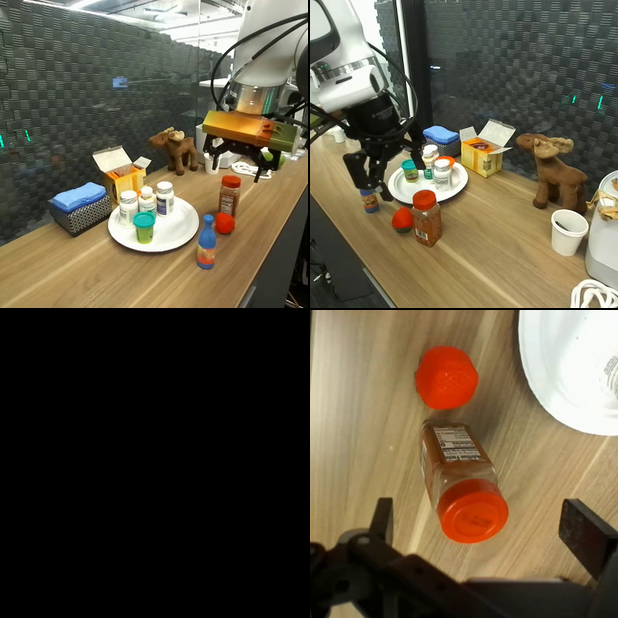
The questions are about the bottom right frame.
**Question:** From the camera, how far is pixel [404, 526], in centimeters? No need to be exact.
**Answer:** 33cm.

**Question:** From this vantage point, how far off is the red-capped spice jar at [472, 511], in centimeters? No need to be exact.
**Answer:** 19cm.

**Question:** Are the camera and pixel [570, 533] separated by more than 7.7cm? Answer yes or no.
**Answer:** Yes.

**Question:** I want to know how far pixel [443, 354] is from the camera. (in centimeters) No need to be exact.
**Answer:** 22cm.

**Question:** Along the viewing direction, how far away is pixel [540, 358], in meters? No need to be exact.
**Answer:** 0.25m.

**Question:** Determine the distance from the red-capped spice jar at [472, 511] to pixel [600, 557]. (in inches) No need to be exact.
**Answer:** 3in.

